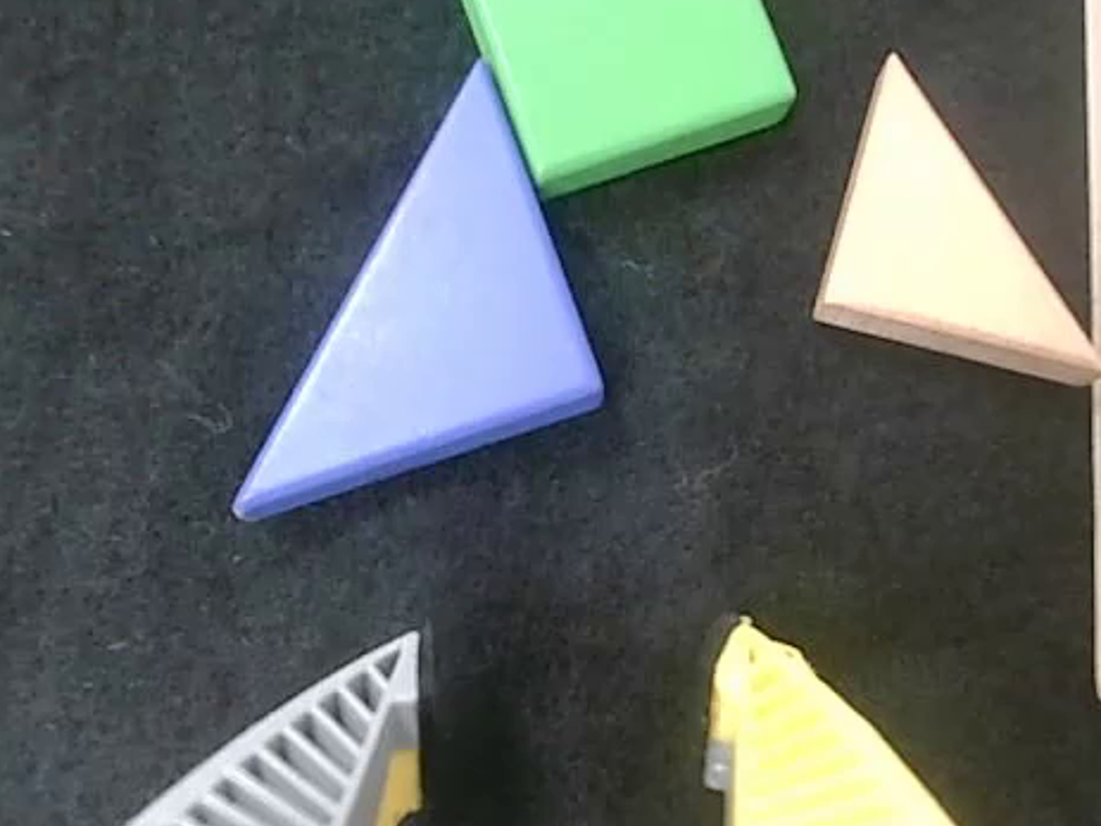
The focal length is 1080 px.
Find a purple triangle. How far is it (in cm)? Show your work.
Pixel: (443, 324)
Edges: (353, 285), (584, 413)
Span in pixels = sqrt((584 - 353)^2 + (413 - 285)^2) = 264 px
Actual span: about 3.3 cm
Depth = focal length * actual span / span in pixels = 1080 * 3.3 / 264 = 13.5 cm
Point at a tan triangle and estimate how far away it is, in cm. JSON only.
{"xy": [933, 243], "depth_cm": 13.4}
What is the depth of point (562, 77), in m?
0.139
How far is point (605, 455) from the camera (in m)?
0.140
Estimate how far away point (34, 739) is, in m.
0.139
